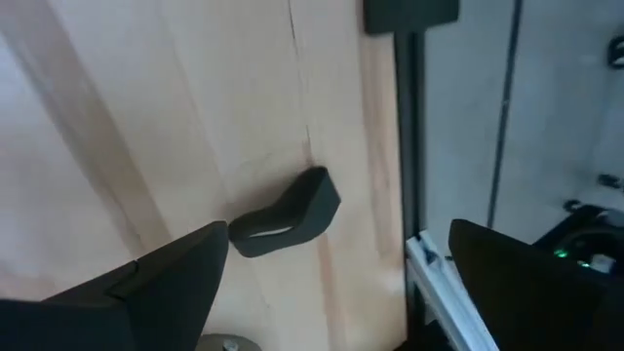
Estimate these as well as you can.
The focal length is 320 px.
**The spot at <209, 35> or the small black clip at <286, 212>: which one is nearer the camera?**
the spot at <209, 35>

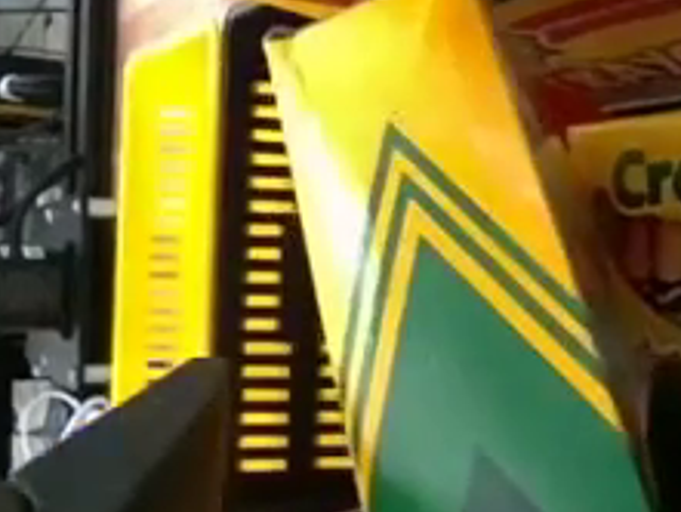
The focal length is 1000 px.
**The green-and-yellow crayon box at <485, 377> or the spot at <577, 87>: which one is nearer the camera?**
the green-and-yellow crayon box at <485, 377>

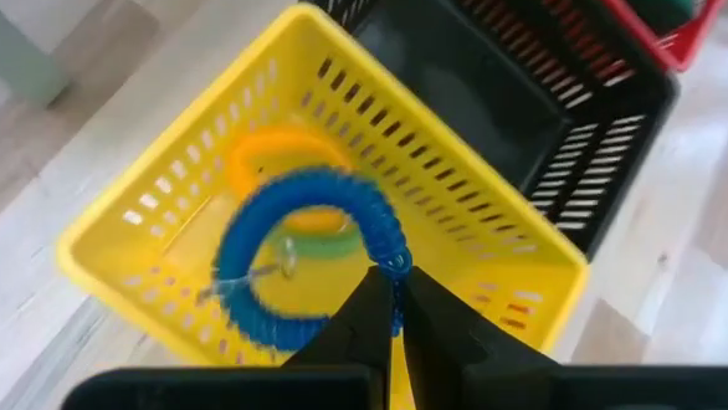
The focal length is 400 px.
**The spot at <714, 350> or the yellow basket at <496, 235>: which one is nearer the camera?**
the yellow basket at <496, 235>

